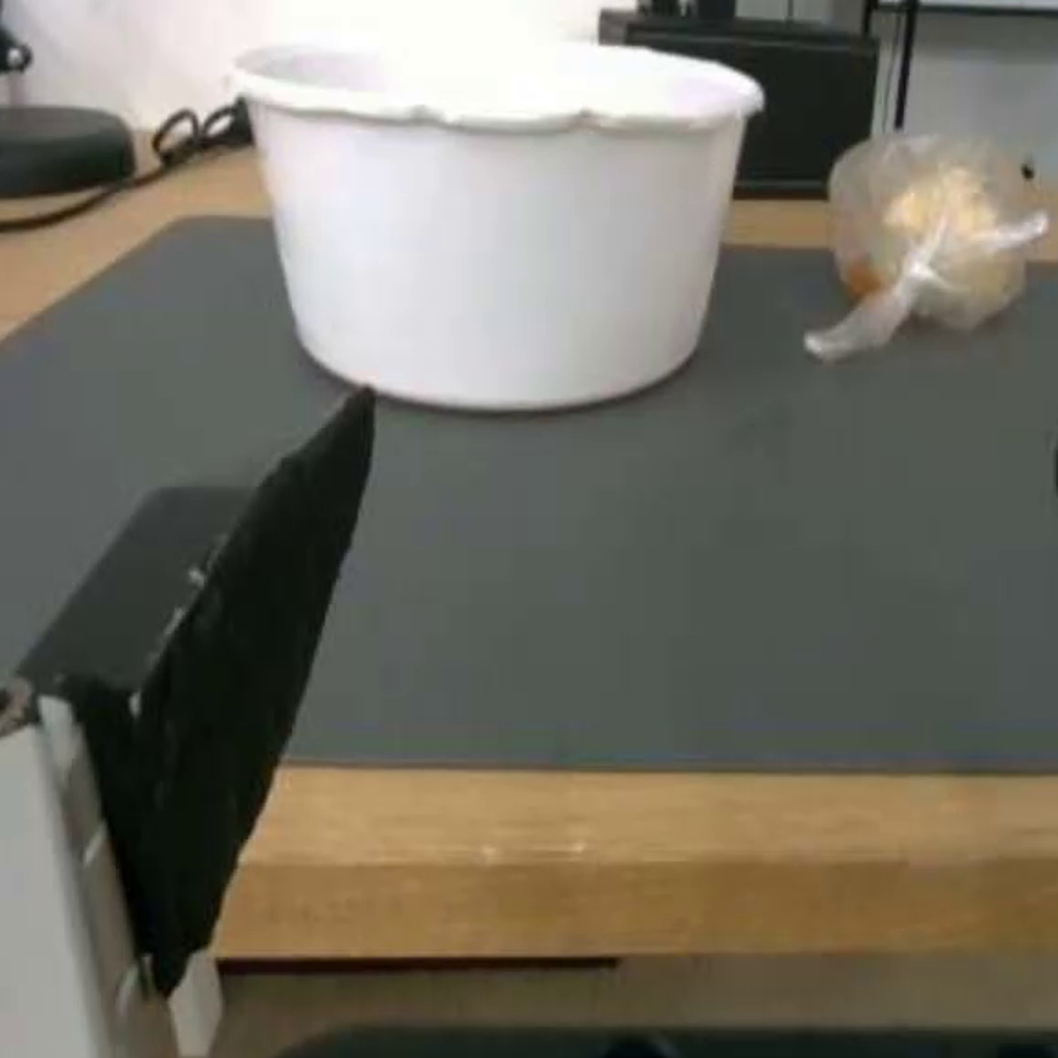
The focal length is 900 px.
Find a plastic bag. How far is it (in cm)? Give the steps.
Pixel: (935, 237)
Edges: (834, 241), (1023, 269)
Span in pixels = sqrt((1023 - 834)^2 + (269 - 241)^2) = 191 px
Actual span: about 9.4 cm
Distance from the camera = focal length * actual span / span in pixels = 900 * 9.4 / 191 = 44.3 cm
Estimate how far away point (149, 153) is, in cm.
68.8
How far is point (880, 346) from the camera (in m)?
0.429
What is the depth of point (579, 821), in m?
0.203
